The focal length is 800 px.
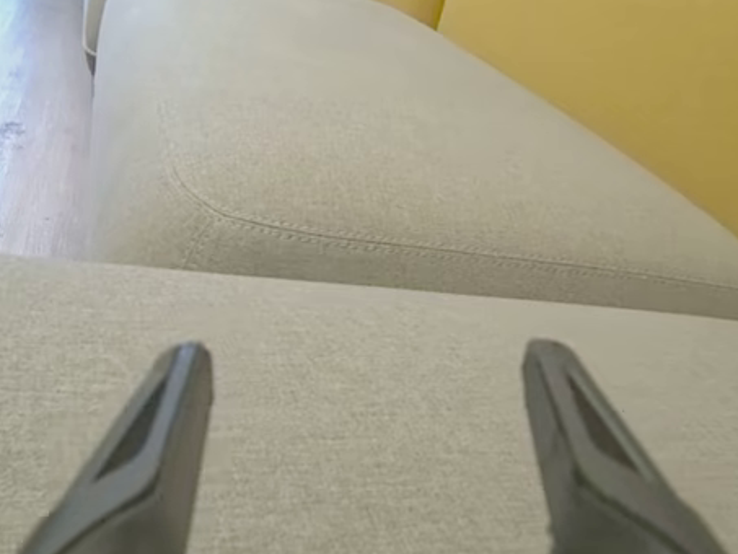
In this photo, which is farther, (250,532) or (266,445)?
(266,445)

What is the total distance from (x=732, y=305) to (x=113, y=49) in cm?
77.4

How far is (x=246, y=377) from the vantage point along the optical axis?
266mm

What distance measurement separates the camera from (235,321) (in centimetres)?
30.4

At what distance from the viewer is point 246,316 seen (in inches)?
12.34

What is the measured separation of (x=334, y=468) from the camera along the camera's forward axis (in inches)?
9.07

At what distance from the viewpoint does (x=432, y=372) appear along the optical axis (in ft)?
0.983

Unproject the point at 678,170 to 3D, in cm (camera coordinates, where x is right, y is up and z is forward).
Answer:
(34.8, 12.0, 90.5)

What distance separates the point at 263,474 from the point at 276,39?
715 mm

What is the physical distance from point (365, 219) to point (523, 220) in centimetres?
13.2

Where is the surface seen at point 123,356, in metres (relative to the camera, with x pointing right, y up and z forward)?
(-0.080, -0.026, 0.260)

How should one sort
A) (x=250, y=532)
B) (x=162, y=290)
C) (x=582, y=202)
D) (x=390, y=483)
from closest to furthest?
(x=250, y=532) < (x=390, y=483) < (x=162, y=290) < (x=582, y=202)

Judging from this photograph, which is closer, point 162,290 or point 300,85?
point 162,290

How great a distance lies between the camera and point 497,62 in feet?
4.401

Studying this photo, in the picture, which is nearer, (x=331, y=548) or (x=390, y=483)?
(x=331, y=548)

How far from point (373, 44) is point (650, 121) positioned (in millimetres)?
348

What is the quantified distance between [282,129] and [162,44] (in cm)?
28.6

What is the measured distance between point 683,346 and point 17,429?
1.028 feet

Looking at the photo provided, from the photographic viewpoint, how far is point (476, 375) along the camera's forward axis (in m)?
0.305

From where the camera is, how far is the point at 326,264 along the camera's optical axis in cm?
52.1

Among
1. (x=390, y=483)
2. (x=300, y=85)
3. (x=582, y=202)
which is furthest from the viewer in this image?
(x=300, y=85)

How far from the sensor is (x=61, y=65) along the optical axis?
5.997 ft

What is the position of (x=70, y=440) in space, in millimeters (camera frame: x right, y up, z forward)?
(-81, -44, 213)
